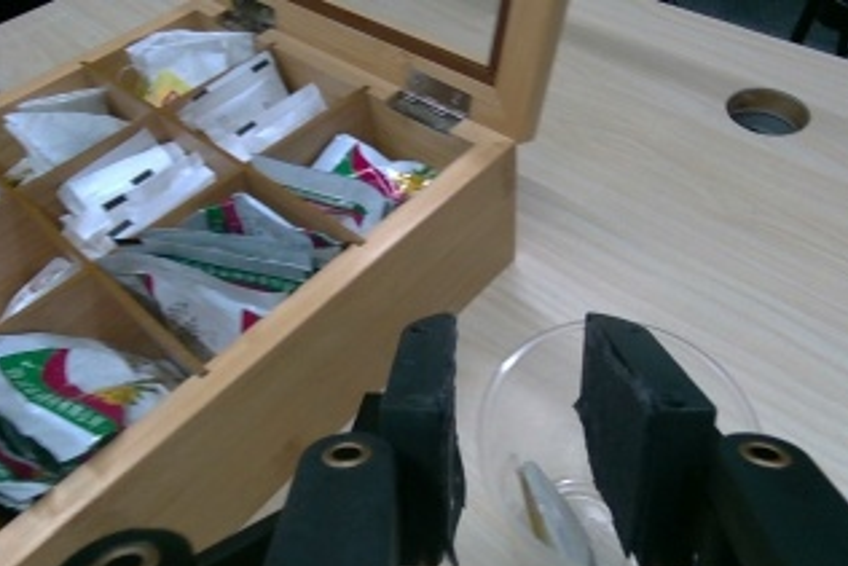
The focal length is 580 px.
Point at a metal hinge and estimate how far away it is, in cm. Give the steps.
Pixel: (433, 100)
Edge pixels: (422, 122), (440, 81)
Apparent size = sqrt((440 - 422)**2 + (122 - 81)**2) = 45 px
True size ~ 2.0 cm
Depth = focal length * true size / apparent size = 580 * 2.0 / 45 = 25.8 cm
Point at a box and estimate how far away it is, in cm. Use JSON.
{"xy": [191, 470], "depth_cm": 18.6}
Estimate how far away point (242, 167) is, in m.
0.24
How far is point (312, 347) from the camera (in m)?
0.20
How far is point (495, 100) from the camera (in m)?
0.24
